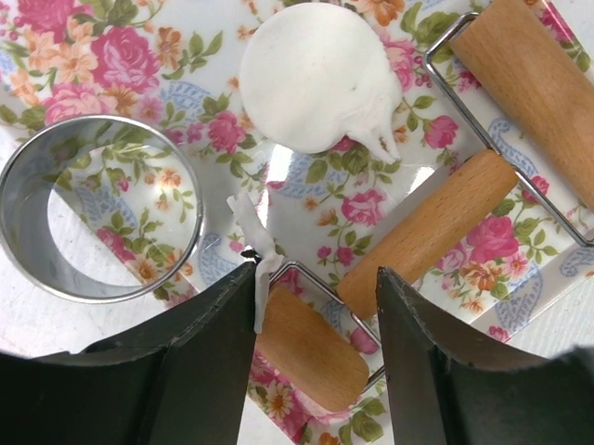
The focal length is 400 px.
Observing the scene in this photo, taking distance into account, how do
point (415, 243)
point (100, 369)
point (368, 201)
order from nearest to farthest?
1. point (100, 369)
2. point (415, 243)
3. point (368, 201)

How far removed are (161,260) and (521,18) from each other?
18.7 cm

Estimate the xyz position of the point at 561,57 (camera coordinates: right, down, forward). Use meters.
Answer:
(0.104, -0.065, 0.149)

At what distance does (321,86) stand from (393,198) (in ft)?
0.199

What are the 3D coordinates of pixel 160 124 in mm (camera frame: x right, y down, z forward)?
(-63, -45, 191)

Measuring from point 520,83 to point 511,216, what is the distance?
0.063 m

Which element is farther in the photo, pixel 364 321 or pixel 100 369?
pixel 364 321

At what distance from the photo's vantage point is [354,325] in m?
0.197

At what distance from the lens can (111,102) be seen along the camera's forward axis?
7.55 inches

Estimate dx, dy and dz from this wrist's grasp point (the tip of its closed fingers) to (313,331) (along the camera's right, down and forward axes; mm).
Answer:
(0, 29, 28)

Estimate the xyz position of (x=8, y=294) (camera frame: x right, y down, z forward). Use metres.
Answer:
(-0.143, 0.036, 0.210)

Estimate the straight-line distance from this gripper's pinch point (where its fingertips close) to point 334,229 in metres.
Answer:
0.047

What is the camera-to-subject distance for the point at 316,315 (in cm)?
18.3

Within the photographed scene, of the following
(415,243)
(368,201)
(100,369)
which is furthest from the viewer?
(368,201)

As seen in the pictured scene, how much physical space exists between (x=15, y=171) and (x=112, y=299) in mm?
59

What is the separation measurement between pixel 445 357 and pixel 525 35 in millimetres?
141

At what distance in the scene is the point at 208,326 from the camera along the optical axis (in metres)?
0.091

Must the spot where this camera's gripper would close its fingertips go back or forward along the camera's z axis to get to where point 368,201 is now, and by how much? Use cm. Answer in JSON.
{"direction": "forward", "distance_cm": 4.0}

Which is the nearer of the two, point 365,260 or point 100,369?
point 100,369

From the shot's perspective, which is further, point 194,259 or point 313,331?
point 194,259

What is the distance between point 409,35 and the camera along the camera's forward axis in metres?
0.177

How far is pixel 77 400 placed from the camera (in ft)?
0.167

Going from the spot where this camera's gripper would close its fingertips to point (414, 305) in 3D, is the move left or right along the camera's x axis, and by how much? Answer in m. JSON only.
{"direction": "right", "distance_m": 0.022}

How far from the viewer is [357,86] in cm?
17.5

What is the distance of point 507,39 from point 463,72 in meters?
0.029

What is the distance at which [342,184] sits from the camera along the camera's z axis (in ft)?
0.619

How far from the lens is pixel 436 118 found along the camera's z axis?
7.13 inches
